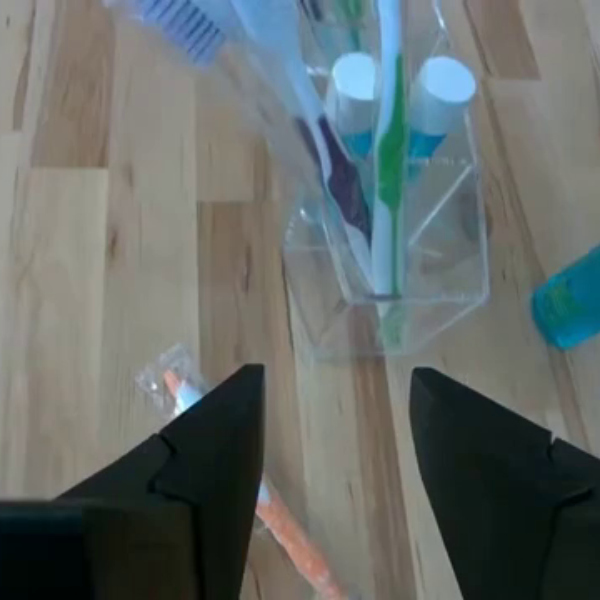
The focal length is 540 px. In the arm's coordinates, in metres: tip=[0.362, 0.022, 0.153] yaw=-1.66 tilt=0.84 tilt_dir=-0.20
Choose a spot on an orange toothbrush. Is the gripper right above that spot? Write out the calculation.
Orange toothbrush: at (292, 542)
Going straight down, the gripper lands at: (284, 499)
Offset right in the image ≈ 0.004 m
Offset up in the image ≈ -0.017 m
Image right, in the arm's axes = (cos(yaw), sin(yaw)) = (cos(-1.66), sin(-1.66)) = (-0.089, -0.996)
Image up, in the arm's axes = (-sin(yaw), cos(yaw)) = (0.996, -0.089)
Move = offset right * image right + offset up * image up = 0.004 * (-0.089, -0.996) + (-0.017) * (0.996, -0.089) = (-0.017, -0.002) m
New position = tip + move = (0.362, 0.022) + (-0.017, -0.002) = (0.345, 0.020) m
Length of the move = sqrt((-0.017)^2 + (-0.002)^2) = 0.017 m
Lined up (within 0.02 m)? 0.017 < 0.02, so yes
